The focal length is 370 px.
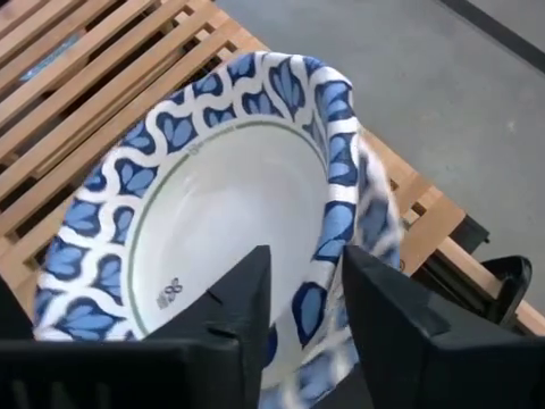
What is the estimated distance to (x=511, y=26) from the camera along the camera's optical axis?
4.523 feet

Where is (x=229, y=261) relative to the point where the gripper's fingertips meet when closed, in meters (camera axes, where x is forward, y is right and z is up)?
(0.091, -0.036, -0.012)

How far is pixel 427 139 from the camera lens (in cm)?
129.2

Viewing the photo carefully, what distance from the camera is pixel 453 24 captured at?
1.410m

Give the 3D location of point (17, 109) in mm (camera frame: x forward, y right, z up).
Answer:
(298, -204, 76)

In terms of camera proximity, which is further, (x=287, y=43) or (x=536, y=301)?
(x=287, y=43)

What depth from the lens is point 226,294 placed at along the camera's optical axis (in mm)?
75

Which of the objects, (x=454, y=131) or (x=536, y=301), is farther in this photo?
(x=454, y=131)

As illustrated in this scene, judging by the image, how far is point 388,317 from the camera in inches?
2.84

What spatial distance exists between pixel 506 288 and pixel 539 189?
1079mm

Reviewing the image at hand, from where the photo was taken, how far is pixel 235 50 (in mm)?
291

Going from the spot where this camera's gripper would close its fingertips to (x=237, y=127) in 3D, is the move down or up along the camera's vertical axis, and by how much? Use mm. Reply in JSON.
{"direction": "up", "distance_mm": 62}

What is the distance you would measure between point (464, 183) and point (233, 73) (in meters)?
1.231

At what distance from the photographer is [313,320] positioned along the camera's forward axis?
0.118 metres

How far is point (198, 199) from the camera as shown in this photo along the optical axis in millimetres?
223

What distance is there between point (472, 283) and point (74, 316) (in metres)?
0.354

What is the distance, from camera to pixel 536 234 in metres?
1.167

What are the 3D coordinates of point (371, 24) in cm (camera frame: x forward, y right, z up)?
(144.5, 39.2, 71.1)

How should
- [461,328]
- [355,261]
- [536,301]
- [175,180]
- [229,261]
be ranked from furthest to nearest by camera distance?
[536,301], [175,180], [229,261], [355,261], [461,328]

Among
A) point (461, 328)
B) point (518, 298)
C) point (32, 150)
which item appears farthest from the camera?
point (518, 298)

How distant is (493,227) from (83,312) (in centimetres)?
128.7

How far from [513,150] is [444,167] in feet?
0.811

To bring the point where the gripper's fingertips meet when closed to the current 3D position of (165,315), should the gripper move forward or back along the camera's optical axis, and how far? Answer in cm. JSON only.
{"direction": "forward", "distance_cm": 9.5}

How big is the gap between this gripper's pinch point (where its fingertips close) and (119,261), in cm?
14.8

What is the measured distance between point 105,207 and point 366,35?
145.8cm

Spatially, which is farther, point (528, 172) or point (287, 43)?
point (287, 43)

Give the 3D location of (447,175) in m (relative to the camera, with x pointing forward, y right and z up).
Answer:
(1.249, 0.600, 0.099)
